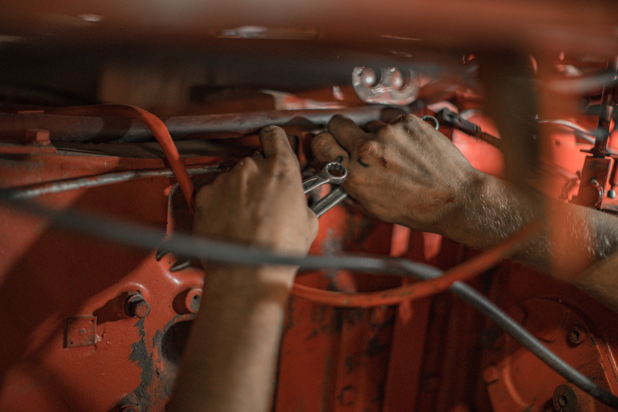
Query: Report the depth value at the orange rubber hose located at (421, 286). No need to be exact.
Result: 0.35m, roughly.
